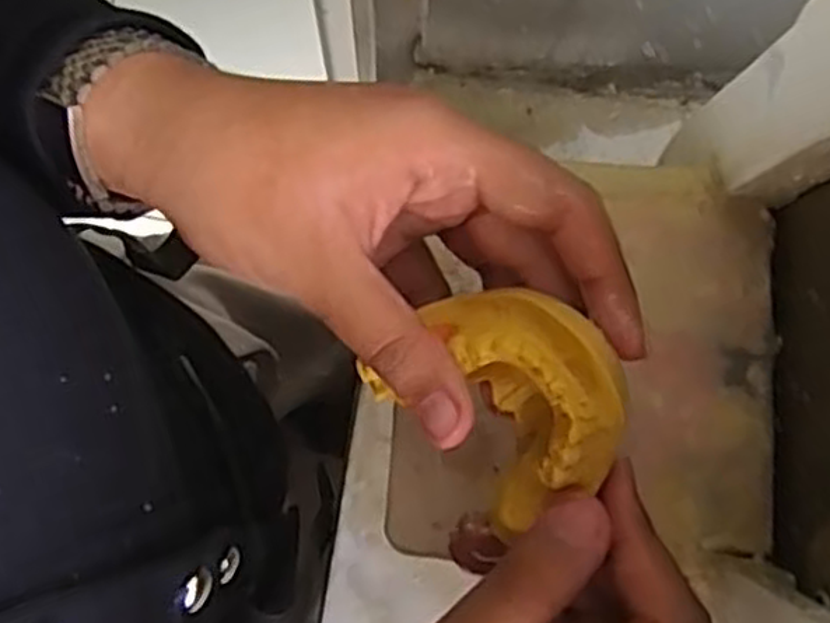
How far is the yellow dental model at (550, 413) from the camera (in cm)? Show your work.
Endpoints: (442, 300), (523, 534)
True size ≈ 6.1 cm
Apparent size = √((523 - 442)² + (534 - 300)²) = 248 px
Focal length ≈ 910 px
Distance = focal length × true size / apparent size = 910 × 6.1 / 248 = 22.4 cm
